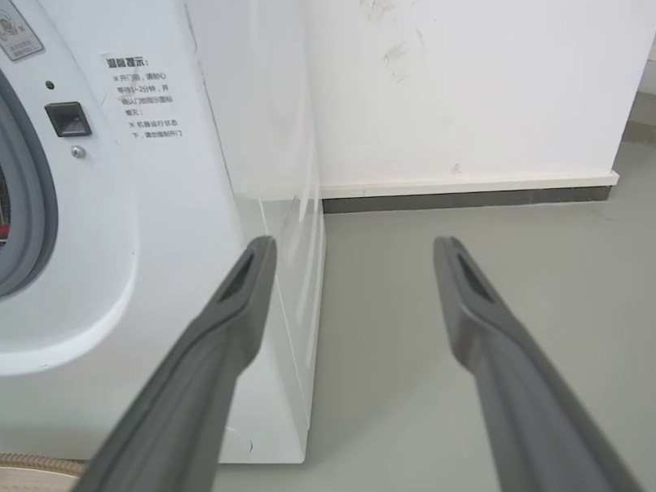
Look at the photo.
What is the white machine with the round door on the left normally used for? Washing clothes
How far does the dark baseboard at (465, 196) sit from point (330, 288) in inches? 16.1 in
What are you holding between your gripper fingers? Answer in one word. Nothing
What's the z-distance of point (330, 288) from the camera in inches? 32.0 in
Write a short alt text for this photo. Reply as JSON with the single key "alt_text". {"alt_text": "Two gray gripper fingers in front of a white front-loading machine, a white wall and a plain gray floor"}
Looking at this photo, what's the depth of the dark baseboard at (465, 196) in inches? 37.5 in
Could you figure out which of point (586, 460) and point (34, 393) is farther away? Point (34, 393)
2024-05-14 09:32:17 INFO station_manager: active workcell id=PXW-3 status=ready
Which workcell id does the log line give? The log line gives the workcell id as PXW-3.
